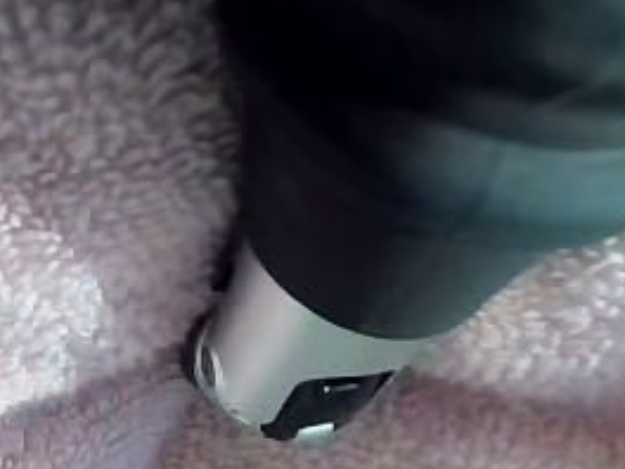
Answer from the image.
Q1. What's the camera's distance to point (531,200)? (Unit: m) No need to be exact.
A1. Roughly 0.09 m from the viewpoint.

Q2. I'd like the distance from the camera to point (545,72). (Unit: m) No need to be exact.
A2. It's about 0.08 m away.

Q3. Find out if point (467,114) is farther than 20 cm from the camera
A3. no

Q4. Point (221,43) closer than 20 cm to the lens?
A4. yes

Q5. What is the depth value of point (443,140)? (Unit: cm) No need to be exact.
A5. 9 cm.

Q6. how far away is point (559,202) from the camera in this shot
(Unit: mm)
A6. Maybe 92 mm.

